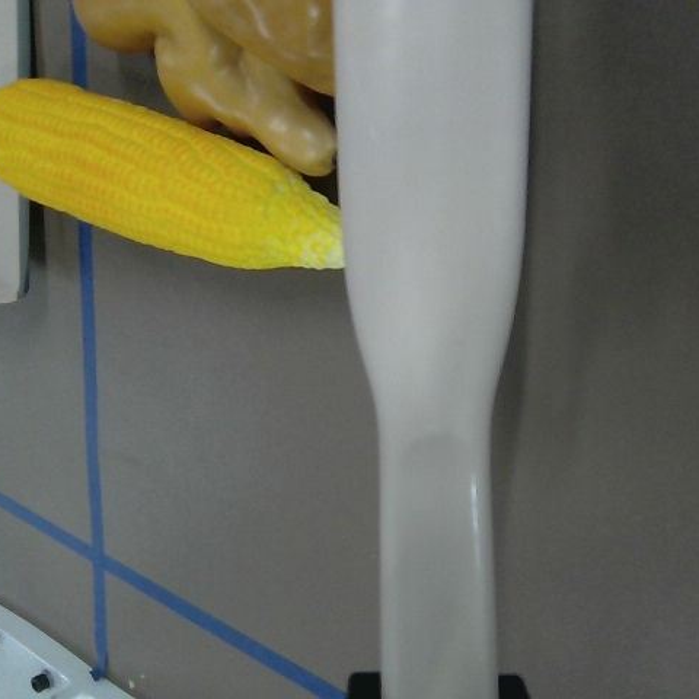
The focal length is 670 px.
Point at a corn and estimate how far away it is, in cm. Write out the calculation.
Pixel: (171, 185)
Endpoints: (137, 241), (177, 119)
Size in the image = √((177 − 137)² + (241 − 119)²) = 128 px
True size ≈ 4.6 cm
Distance = focal length × true size / size in the image = 670 × 4.6 / 128 = 24.1 cm
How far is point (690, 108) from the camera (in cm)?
17.7
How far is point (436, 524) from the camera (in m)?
0.13
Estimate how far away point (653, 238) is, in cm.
18.8
